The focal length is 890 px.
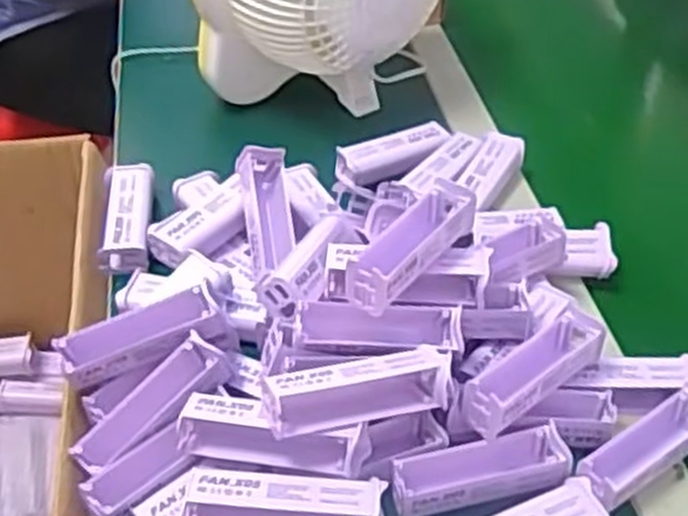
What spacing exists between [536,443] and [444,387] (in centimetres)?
6.5

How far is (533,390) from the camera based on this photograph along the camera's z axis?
50.9 cm

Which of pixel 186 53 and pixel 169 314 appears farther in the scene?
pixel 186 53

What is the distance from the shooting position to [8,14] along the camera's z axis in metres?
1.272

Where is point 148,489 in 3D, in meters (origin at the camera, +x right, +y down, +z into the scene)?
(-0.106, 0.126, 0.489)

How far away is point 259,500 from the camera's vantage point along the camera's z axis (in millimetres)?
452

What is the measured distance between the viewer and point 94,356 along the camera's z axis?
0.534 meters

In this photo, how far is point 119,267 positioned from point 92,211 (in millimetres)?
66

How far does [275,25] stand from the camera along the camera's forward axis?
73.9 cm

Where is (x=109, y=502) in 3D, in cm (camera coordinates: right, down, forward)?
(-12.6, 13.1, 48.1)

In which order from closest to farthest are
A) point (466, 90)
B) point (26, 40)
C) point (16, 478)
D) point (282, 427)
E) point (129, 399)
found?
point (282, 427), point (129, 399), point (16, 478), point (466, 90), point (26, 40)

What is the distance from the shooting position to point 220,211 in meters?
0.635

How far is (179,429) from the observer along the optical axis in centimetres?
50.3

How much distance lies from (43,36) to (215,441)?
0.990 m

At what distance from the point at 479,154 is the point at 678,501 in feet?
1.083

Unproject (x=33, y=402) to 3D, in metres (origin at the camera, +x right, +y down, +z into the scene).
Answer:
(-0.293, 0.136, 0.850)

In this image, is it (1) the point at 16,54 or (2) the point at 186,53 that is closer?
(2) the point at 186,53

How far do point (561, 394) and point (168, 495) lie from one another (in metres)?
0.238

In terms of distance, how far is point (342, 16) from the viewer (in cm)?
73.0

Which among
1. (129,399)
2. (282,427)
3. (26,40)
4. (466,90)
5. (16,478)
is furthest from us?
(26,40)

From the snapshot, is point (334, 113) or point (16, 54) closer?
point (334, 113)

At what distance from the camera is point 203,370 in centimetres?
53.2

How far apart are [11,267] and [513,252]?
0.485 metres
